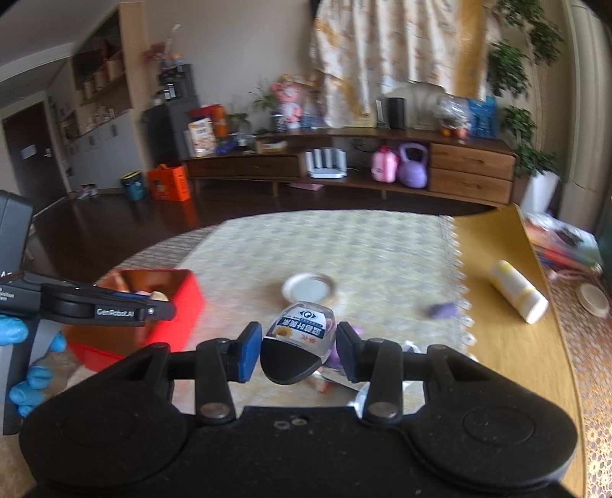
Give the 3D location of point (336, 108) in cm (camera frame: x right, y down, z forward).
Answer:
(24.0, -102.5, 171.1)

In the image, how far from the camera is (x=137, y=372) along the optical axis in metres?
0.075

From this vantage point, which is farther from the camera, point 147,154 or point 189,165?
point 147,154

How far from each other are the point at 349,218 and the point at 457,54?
1476 millimetres

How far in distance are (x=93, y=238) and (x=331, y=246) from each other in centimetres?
247.1

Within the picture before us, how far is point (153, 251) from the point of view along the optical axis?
643 millimetres

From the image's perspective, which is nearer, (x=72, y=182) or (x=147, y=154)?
(x=147, y=154)

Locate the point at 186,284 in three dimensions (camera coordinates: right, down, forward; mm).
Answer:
(-168, 33, 396)

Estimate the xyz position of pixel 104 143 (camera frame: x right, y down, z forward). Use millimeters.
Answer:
(-2452, -1487, 2736)

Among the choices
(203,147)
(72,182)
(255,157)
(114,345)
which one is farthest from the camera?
(72,182)

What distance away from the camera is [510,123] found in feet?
3.889

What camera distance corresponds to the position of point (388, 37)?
4.192 feet

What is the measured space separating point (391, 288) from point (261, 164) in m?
1.764

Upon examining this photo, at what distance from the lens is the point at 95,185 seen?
341.1 centimetres

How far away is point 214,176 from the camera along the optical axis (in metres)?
2.246

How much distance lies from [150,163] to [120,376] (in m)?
3.182

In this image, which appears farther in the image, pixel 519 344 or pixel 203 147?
pixel 203 147

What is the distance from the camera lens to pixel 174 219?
6.799ft

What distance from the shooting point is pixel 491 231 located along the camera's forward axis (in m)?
0.503

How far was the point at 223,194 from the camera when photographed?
7.657 feet

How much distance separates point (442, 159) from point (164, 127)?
7.456 ft

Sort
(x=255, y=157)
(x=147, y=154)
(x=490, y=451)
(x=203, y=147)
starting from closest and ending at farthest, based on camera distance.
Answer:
(x=490, y=451) < (x=255, y=157) < (x=203, y=147) < (x=147, y=154)

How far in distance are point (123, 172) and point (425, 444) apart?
3.693 m
